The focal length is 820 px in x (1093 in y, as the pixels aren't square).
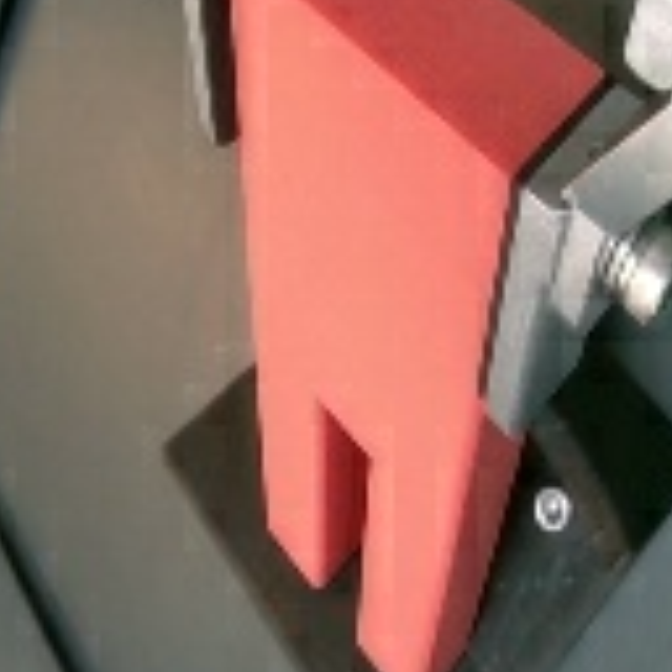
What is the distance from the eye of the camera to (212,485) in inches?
10.20

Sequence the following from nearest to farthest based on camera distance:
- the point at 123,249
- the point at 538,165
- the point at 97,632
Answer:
the point at 538,165 < the point at 123,249 < the point at 97,632

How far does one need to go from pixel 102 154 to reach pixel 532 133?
245 mm

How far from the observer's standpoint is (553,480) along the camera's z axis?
0.732 feet

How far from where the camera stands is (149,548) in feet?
1.060

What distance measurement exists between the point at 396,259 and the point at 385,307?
0.037 ft

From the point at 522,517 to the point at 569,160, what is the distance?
0.439 ft

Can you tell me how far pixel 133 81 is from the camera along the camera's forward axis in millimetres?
314

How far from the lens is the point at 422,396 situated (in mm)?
153

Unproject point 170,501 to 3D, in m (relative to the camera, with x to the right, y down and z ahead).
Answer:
(-0.064, 0.048, 0.316)

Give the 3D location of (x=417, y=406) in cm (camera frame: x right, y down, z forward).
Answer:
(1.6, 1.0, 15.7)

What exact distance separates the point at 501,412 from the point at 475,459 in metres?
0.024

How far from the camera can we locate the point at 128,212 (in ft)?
1.049

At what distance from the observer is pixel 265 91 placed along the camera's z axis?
149 mm

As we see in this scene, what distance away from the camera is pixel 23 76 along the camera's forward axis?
0.350m

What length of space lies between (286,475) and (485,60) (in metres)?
0.124

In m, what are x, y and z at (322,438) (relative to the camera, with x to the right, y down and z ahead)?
(-0.003, 0.019, 0.203)

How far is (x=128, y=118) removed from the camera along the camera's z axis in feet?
1.040

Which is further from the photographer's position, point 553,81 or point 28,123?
point 28,123

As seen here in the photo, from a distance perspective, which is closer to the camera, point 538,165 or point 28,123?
point 538,165

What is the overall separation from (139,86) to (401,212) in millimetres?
207

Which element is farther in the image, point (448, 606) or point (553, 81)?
point (448, 606)

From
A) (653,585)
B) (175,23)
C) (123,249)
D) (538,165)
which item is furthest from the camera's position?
(123,249)
